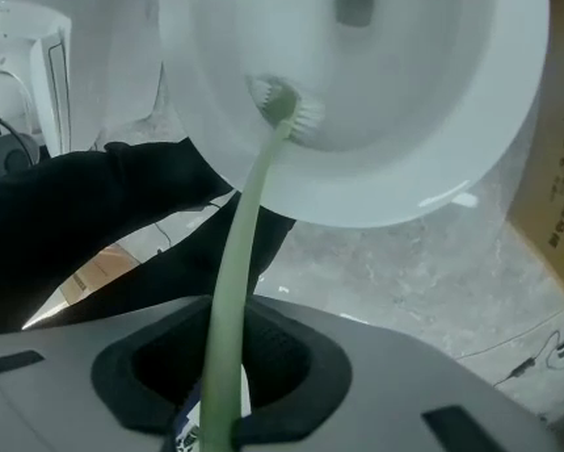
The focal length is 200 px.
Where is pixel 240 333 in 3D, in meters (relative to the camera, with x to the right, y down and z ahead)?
(-0.020, 0.059, 0.102)

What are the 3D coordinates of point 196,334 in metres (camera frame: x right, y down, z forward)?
(-0.040, 0.057, 0.089)

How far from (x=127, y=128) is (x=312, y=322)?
3.913 feet

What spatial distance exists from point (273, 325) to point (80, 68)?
2.684 feet

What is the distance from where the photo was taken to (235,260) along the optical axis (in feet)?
0.372

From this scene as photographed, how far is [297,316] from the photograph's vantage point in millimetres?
94

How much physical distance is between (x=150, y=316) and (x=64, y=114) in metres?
0.739

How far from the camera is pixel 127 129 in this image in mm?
758

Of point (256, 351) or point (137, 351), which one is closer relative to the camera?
point (137, 351)

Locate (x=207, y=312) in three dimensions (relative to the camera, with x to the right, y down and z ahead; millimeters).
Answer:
(-38, 48, 100)

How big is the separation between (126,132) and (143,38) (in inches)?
20.81

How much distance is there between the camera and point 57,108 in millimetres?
273

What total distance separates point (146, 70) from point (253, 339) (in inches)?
37.84

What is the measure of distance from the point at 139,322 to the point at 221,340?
44mm

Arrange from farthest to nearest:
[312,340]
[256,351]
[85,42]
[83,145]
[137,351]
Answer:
1. [83,145]
2. [85,42]
3. [256,351]
4. [312,340]
5. [137,351]

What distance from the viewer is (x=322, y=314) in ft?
0.316

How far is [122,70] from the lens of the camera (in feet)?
1.448

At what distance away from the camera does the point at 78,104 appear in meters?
0.339

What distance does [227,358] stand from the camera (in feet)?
0.300

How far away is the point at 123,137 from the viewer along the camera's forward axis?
30.96 inches

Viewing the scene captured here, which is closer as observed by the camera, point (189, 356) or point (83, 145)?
point (189, 356)

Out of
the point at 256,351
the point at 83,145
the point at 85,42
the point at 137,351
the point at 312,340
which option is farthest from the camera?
the point at 83,145

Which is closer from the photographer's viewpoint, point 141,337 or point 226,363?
point 141,337
